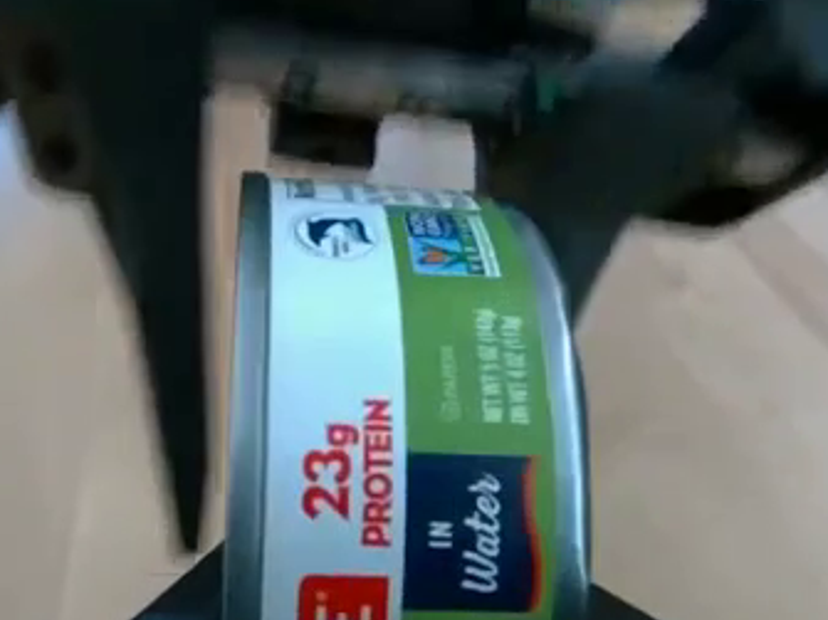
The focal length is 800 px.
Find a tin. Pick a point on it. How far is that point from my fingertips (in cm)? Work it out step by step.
Where the fingertips would meet: pixel (375, 572), depth ≈ 11.0 cm
Tin: pixel (406, 559), depth ≈ 7.2 cm
Forward = object depth − fingertip depth = 7.2 − 11.0 = -3.8 cm
Right of the fingertips ≈ -0.1 cm
Down from the fingertips ≈ -0.8 cm
Total distance = √(forward² + right² + down²) = √((-3.8)² + (-0.1)² + (-0.8)²) = 3.9 cm
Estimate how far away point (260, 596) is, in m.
0.071
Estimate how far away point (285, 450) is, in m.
0.072
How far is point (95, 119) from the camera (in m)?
0.107
